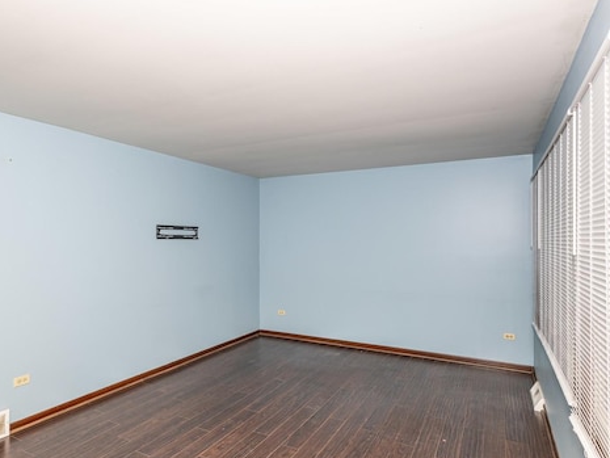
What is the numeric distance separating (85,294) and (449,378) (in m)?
3.91

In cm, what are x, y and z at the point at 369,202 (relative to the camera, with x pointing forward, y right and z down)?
(545, 89, -37)

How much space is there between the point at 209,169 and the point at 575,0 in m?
4.27

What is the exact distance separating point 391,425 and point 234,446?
4.28ft

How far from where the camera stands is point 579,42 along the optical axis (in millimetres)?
2003

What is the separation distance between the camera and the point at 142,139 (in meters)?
3.80

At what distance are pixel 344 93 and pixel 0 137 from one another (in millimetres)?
2711

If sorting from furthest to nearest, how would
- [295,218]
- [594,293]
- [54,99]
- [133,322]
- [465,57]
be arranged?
1. [295,218]
2. [133,322]
3. [54,99]
4. [465,57]
5. [594,293]

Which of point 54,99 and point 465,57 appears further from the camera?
point 54,99

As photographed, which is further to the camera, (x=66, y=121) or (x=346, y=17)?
(x=66, y=121)

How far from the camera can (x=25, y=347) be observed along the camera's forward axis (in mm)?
3047

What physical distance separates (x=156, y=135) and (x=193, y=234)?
5.01 ft

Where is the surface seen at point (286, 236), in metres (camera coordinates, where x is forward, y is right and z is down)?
(6.03, -0.31, 0.13)

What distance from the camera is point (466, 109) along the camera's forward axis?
9.87 feet

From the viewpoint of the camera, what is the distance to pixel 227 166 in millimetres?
5165

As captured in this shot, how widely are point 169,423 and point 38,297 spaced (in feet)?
5.11

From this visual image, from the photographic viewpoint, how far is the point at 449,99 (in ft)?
9.12

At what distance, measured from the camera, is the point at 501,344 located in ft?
15.4

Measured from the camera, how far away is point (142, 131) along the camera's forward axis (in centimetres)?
352

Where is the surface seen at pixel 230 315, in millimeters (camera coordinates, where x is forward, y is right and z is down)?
(5493, -1104, 1268)

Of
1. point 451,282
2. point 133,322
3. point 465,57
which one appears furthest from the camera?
point 451,282

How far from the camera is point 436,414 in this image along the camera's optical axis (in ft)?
11.2

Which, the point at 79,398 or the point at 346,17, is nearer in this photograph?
the point at 346,17
